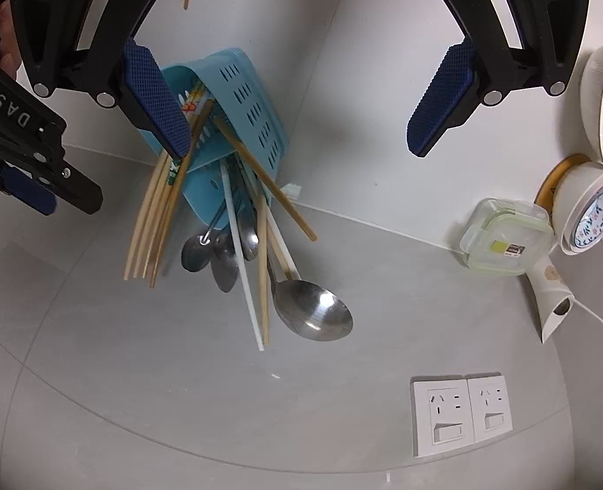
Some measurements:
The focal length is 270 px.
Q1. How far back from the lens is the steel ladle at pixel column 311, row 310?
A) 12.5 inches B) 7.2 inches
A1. B

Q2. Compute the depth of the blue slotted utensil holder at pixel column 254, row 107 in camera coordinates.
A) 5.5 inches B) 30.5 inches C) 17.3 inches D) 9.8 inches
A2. D

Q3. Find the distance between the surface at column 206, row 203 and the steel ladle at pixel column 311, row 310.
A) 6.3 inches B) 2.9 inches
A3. A

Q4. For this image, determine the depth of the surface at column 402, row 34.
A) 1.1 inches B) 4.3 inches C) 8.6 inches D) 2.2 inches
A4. C

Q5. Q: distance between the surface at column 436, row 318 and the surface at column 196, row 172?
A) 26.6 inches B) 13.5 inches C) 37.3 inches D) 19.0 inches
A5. B

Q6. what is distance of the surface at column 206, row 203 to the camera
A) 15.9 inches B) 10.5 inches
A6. B

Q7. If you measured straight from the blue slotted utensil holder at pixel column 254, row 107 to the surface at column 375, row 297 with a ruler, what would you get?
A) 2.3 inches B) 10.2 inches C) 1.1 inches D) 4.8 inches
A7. B

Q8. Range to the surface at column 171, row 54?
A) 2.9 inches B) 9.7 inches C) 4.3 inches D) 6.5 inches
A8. B

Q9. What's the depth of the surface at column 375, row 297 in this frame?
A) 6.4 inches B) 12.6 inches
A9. B

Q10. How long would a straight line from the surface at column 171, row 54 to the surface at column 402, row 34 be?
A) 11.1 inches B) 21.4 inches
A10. A

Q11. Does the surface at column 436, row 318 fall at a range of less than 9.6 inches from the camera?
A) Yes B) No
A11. B

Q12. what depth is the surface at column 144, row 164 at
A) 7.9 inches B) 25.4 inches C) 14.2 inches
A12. C

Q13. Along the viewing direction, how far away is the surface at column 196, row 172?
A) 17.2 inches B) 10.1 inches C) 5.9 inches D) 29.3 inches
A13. B

